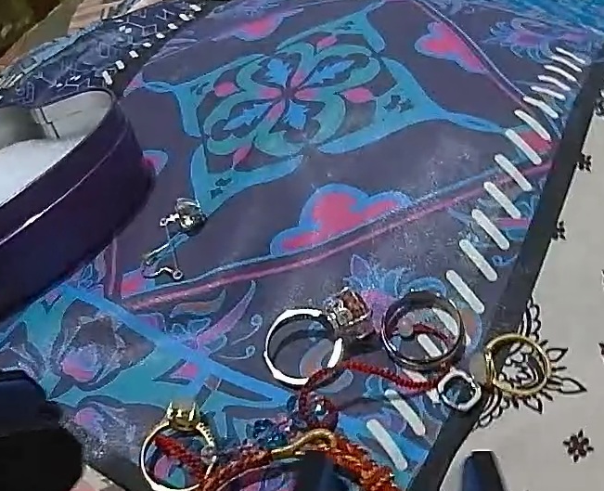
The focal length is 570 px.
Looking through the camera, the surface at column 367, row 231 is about 166 millimetres away.
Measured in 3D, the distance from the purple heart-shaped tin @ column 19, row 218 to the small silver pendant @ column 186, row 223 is 55 millimetres.
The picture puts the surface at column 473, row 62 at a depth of 198 millimetres.
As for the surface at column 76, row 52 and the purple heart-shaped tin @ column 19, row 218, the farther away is the surface at column 76, row 52.
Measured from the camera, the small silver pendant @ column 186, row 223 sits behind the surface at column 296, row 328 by 31 millimetres.
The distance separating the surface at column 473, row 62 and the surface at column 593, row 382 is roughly 125 millimetres.
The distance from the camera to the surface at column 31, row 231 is 167 millimetres.
